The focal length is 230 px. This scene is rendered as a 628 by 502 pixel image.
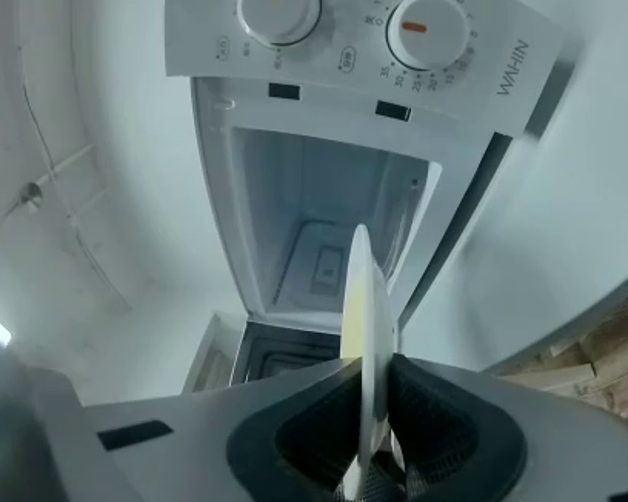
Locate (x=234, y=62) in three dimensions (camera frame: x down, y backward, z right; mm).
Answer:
(-110, -121, -54)

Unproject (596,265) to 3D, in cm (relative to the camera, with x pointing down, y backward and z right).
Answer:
(0.8, -5.7, 12.7)

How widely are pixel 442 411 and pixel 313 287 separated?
382 millimetres

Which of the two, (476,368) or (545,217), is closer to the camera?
(545,217)

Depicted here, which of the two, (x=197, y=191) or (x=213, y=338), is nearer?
(x=197, y=191)

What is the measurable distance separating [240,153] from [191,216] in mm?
1942

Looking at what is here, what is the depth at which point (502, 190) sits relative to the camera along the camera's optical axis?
14.1 cm

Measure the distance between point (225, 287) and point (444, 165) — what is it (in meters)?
2.583

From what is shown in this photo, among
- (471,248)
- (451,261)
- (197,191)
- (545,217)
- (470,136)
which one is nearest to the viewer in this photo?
(545,217)

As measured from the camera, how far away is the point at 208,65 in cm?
12.5

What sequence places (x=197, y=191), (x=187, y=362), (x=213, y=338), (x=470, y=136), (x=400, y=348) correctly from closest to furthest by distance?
(x=470, y=136) → (x=400, y=348) → (x=197, y=191) → (x=187, y=362) → (x=213, y=338)

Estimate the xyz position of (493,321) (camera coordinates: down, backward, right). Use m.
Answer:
(0.054, -0.134, 0.129)

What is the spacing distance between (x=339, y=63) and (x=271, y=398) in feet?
0.514

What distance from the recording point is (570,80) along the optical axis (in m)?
0.065

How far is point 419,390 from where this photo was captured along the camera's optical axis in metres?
0.075

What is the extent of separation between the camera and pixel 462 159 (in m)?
0.151

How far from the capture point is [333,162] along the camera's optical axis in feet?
1.467

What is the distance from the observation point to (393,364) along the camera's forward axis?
3.71 inches

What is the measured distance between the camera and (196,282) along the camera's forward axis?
8.373 feet

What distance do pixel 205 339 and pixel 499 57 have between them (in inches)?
112.11

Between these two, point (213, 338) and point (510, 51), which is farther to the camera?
point (213, 338)

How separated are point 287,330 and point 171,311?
2.675m

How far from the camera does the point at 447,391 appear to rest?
0.064 m
